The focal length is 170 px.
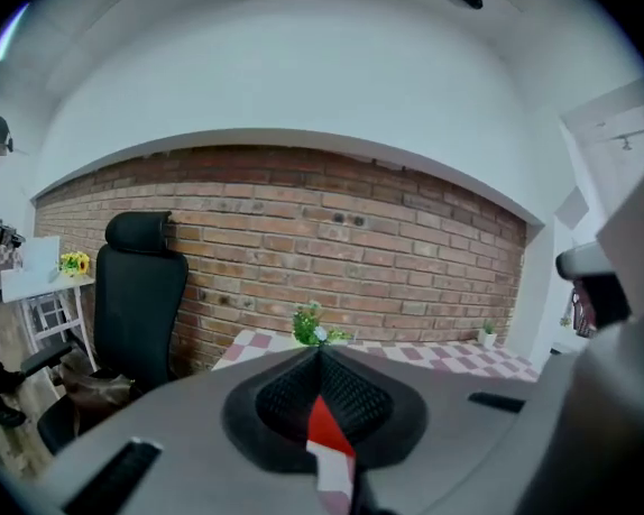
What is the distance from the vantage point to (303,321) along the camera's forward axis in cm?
42.3

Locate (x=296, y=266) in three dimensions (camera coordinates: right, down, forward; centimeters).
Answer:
(-8.7, 3.1, 58.2)

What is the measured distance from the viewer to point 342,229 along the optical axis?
0.586 meters

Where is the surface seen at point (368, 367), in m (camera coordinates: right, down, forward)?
(0.025, 0.057, 0.078)

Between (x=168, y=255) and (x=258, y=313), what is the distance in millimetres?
390

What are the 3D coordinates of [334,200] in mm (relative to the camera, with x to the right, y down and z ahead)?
(46, -201, 579)

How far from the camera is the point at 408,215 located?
597 mm

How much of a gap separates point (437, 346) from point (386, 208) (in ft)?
1.988

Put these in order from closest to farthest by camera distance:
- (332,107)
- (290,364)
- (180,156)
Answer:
(290,364) → (332,107) → (180,156)

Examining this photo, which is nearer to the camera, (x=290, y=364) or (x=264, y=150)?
(x=290, y=364)

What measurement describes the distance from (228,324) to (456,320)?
3.197 ft

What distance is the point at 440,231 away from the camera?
1.993 feet

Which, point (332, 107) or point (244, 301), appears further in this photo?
point (244, 301)

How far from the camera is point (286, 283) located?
582 millimetres

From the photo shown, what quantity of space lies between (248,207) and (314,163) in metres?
0.283

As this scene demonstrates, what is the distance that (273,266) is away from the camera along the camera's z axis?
0.578m

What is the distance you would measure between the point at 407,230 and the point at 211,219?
28.84 inches

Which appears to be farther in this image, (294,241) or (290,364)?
(294,241)

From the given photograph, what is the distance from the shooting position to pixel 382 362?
0.262ft

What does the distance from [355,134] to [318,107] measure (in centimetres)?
14.6

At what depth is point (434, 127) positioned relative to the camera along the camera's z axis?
1.464 ft

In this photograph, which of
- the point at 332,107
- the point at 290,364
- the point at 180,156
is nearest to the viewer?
the point at 290,364

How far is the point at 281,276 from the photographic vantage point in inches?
22.83
